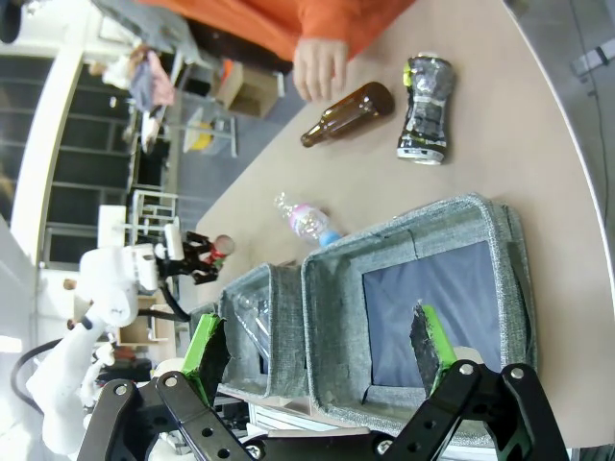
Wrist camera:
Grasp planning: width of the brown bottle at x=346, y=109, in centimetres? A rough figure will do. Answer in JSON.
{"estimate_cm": 5}

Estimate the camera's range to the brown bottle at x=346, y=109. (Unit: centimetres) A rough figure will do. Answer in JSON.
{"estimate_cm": 49}

